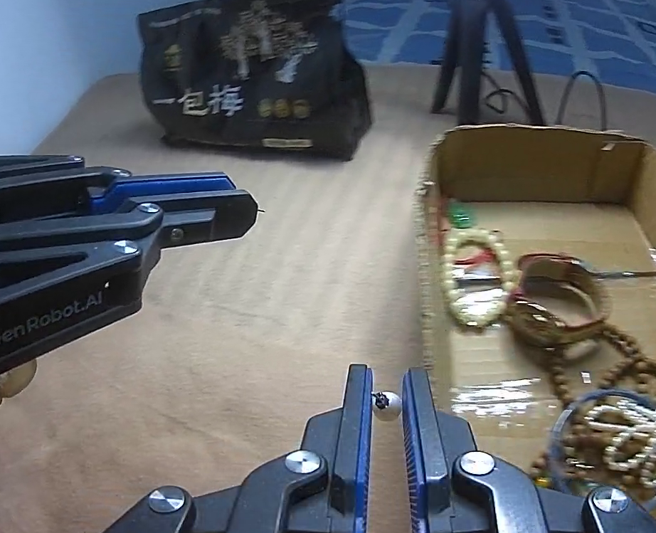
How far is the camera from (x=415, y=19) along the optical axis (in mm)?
673

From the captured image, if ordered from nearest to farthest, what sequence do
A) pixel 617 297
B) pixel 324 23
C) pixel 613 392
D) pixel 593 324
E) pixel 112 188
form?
pixel 112 188, pixel 613 392, pixel 593 324, pixel 617 297, pixel 324 23

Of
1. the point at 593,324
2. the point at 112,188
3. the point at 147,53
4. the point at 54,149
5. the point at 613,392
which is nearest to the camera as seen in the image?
the point at 112,188

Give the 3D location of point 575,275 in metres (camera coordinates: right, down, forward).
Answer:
(0.148, 0.005, 0.233)

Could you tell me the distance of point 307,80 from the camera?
0.341 meters

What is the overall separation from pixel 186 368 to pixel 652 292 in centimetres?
30.5

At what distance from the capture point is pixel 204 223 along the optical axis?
0.458 ft

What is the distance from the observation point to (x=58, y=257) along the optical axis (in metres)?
0.090

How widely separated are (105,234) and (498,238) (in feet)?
0.791

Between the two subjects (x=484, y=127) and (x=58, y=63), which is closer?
(x=484, y=127)

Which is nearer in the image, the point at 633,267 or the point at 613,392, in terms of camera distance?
the point at 613,392

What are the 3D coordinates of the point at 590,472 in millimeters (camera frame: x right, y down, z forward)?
(120, 99, 162)

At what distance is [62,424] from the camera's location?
0.245 m

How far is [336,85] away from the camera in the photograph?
333 millimetres

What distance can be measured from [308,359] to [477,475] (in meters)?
0.186

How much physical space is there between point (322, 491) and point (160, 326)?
24.1 centimetres

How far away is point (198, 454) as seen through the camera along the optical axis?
0.221 meters

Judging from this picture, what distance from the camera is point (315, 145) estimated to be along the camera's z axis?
0.377 m

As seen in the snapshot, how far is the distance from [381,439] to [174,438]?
0.118 m

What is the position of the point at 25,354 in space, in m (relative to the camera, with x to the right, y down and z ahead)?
(-0.068, 0.019, 0.079)

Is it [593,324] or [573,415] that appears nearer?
[573,415]

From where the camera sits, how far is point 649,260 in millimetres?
243

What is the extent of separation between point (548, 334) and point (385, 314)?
3.85 inches
